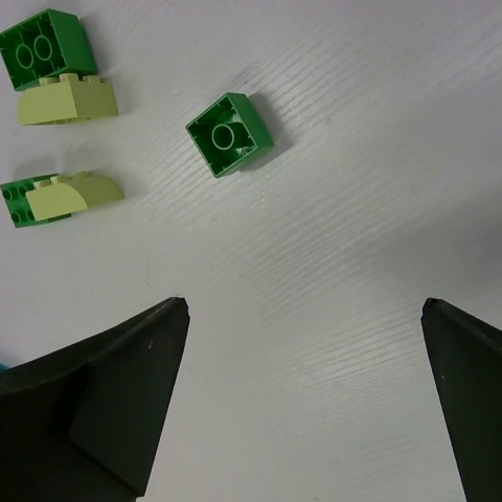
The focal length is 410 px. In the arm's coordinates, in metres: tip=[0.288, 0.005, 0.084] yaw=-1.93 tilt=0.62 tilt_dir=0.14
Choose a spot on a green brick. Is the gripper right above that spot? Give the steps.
Green brick: at (47, 46)
Going straight down, the gripper lands at: (356, 241)
Error right in the image ≈ -0.182 m
Error up in the image ≈ 0.106 m
Image right, in the arm's axes = (cos(yaw), sin(yaw)) = (cos(-1.93), sin(-1.93)) = (-0.352, -0.936)
Image up, in the arm's axes = (-sin(yaw), cos(yaw)) = (0.936, -0.352)
Move = error right × image right + error up × image up = -0.182 × (-0.352, -0.936) + 0.106 × (0.936, -0.352) = (0.163, 0.133) m
Target = tip + move = (0.288, 0.005) + (0.163, 0.133) = (0.451, 0.138) m
Distance to move = √(0.163² + 0.133²) = 0.210 m
Lined up (within 0.02 m)? 0.210 ≥ 0.02, so no
